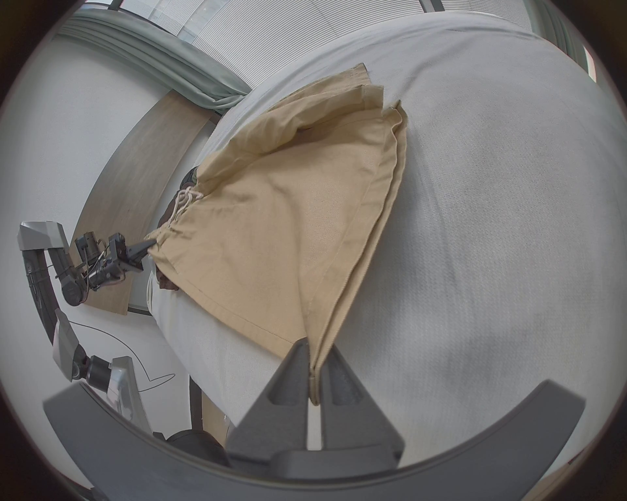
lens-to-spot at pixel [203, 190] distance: 295 mm.
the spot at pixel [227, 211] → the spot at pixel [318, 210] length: 168 mm.
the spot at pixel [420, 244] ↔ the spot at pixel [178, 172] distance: 1291 mm.
